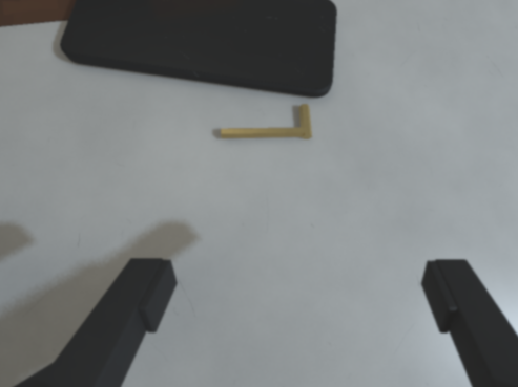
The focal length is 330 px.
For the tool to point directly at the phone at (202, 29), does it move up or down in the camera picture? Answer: Up.
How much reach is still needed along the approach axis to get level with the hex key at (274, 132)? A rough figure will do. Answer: It's 11 cm.
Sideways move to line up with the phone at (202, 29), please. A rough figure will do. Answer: Looks like 6 cm to the left.
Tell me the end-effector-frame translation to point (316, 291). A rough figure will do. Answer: You'd move 1 cm to the right, 7 cm down and 5 cm forward.
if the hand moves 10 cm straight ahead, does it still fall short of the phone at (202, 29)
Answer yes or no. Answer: yes
